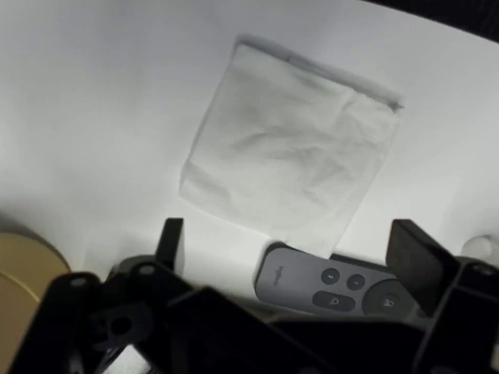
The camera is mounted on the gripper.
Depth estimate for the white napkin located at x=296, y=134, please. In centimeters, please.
~25.0cm
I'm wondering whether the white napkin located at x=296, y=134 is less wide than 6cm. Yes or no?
No
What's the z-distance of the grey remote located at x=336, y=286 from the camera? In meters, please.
~0.279m
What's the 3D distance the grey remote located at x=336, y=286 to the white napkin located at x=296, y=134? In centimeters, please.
~11.6cm
